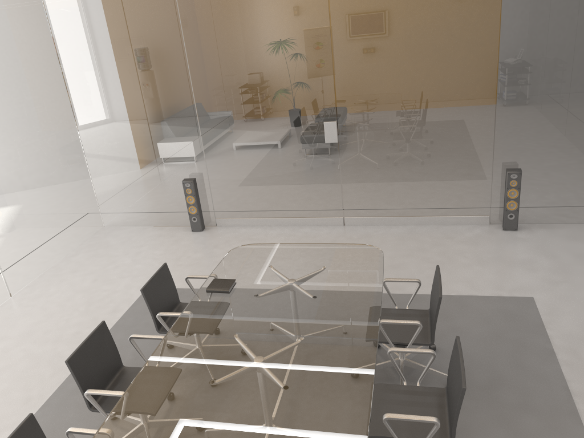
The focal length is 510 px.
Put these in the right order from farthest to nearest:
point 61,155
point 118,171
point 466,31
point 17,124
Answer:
point 118,171, point 61,155, point 17,124, point 466,31

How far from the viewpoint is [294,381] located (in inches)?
109

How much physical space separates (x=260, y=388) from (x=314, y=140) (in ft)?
12.3

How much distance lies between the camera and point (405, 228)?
608 centimetres

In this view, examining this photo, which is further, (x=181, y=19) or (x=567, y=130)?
(x=181, y=19)

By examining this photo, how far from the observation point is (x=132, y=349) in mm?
4402

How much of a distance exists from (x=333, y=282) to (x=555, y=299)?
216 centimetres

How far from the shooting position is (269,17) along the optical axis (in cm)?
553

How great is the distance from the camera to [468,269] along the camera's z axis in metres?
5.06

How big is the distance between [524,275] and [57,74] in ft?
19.1

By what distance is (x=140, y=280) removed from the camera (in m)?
5.58

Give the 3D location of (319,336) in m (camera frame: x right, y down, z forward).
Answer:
(0.17, 0.72, 3.11)

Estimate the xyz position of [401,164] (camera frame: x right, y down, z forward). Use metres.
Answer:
(1.27, -0.63, 5.88)

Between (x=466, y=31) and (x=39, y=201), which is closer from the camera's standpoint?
(x=466, y=31)

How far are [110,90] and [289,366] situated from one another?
15.6 feet

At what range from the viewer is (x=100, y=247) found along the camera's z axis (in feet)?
21.4

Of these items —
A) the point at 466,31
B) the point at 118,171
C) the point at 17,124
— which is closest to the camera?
the point at 466,31

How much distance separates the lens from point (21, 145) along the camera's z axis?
5.69 m

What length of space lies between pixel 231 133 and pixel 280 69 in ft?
3.26

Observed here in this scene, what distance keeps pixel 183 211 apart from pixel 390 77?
3177mm

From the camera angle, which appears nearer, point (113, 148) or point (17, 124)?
point (17, 124)

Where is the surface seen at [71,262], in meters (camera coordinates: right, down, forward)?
(-2.70, 0.53, 6.19)

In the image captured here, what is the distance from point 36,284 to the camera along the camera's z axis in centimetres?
574
